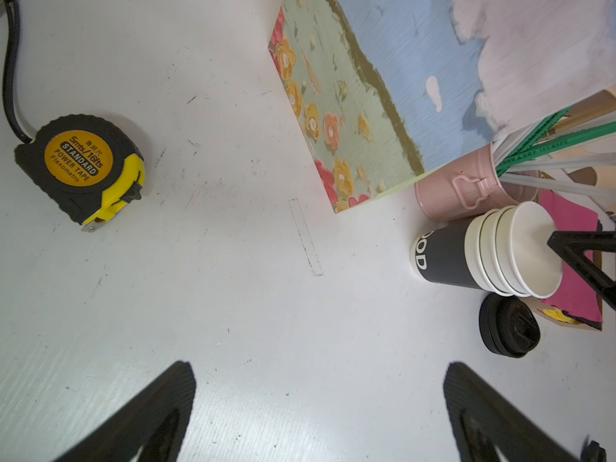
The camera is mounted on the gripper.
1. does the spot at pixel (263, 330) sit further than 100 mm away from the lens
Reply YES or NO.
YES
2. So how far away from us is the spot at pixel (514, 415) in this picture?
That's 65 mm.
3. In the actual world, the spot at pixel (277, 253) is how far from the spot at pixel (340, 87)?
I get 172 mm.
